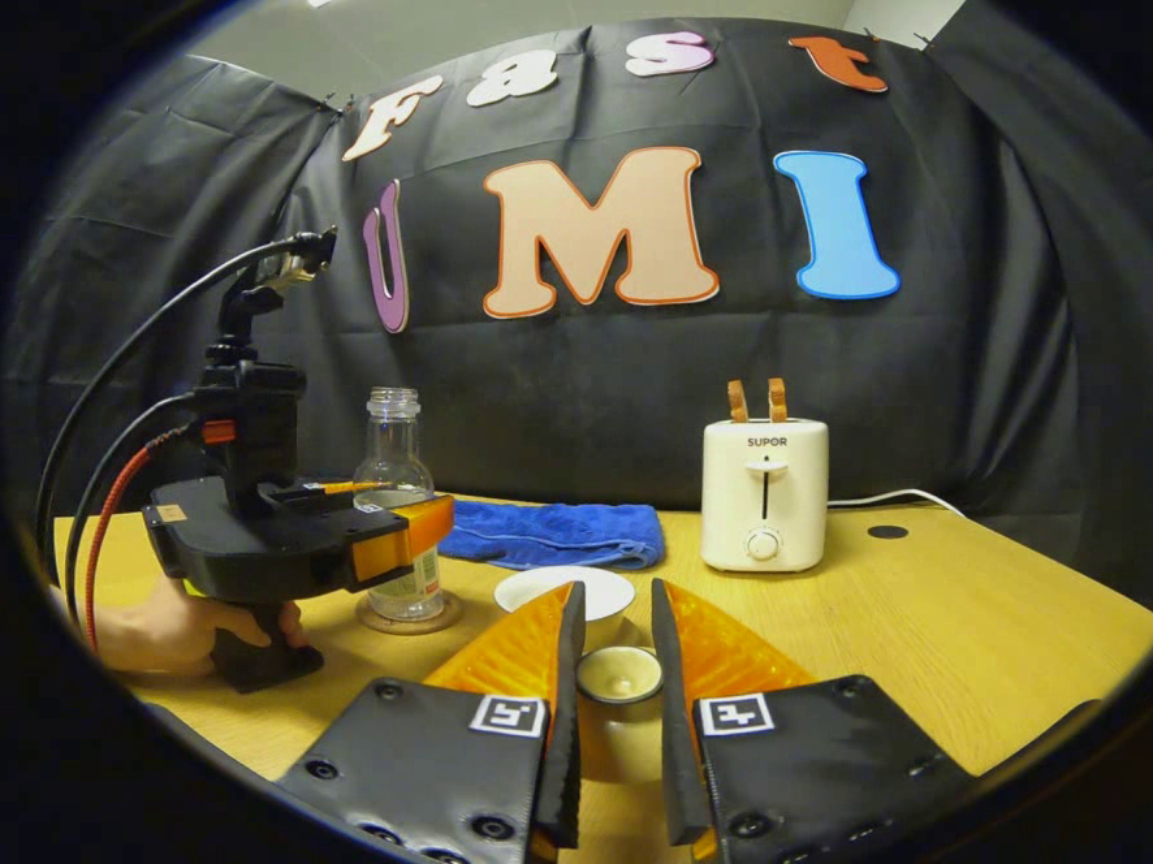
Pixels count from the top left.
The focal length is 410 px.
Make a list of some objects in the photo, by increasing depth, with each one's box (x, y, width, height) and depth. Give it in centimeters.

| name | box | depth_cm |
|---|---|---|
| white plate | [495, 566, 140, 57] | 23.8 |
| white toaster | [700, 418, 128, 153] | 36.3 |
| blue towel | [440, 501, 225, 69] | 44.3 |
| colorful decorative letter | [774, 151, 127, 148] | 51.9 |
| colorful decorative letter | [483, 147, 235, 172] | 57.8 |
| colorful decorative letter | [363, 180, 46, 153] | 68.9 |

